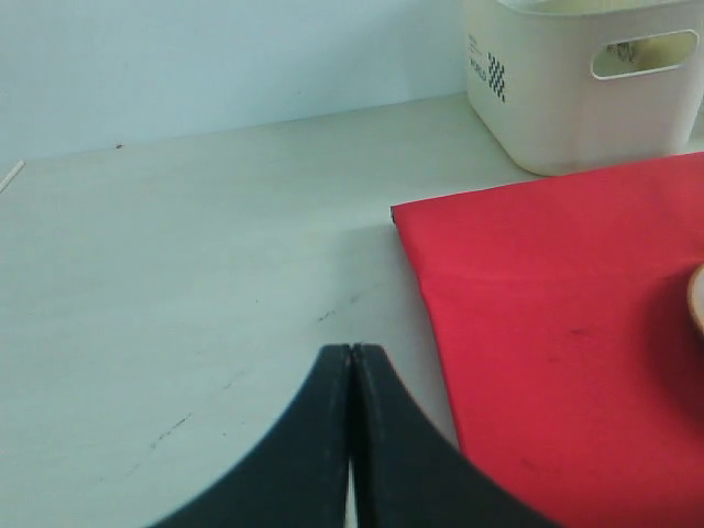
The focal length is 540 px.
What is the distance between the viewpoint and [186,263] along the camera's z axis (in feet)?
1.468

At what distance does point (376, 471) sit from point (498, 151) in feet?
1.614

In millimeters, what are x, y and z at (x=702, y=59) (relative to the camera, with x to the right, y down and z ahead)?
(265, -135, 411)

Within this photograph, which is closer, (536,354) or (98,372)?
(536,354)

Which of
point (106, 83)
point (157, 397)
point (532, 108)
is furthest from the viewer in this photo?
point (106, 83)

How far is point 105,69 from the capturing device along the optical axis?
0.608 metres

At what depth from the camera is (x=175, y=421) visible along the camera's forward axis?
0.320m

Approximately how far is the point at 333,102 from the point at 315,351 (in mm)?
382

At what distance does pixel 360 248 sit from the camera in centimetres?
43.3

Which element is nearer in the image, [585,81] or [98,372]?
[98,372]

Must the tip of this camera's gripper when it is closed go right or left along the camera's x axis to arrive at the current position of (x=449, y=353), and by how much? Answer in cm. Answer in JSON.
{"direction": "right", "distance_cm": 5.5}

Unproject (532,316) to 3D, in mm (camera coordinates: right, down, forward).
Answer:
(111, 46, 329)

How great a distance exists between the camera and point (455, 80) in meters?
0.643

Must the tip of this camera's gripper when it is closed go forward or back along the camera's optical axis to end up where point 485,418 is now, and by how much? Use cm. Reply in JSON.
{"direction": "forward", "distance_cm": 15.5}

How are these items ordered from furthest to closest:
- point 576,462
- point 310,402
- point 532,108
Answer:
point 532,108 → point 576,462 → point 310,402

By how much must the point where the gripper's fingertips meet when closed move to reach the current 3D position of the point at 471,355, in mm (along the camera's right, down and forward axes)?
(67, 34, 188)

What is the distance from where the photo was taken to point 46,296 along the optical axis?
43.8 cm

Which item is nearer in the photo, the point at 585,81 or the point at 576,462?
the point at 576,462

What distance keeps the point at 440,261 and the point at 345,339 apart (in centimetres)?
8.6

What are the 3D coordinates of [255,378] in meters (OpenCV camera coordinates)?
(-0.059, 0.087, 0.338)

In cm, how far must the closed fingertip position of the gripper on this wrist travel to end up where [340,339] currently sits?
23.8

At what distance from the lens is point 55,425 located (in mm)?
331

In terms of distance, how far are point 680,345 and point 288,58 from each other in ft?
1.573

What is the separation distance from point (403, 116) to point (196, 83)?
0.240 metres

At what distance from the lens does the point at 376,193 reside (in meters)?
0.497

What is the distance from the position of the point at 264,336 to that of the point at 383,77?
382mm

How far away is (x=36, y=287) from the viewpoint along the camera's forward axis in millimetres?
449
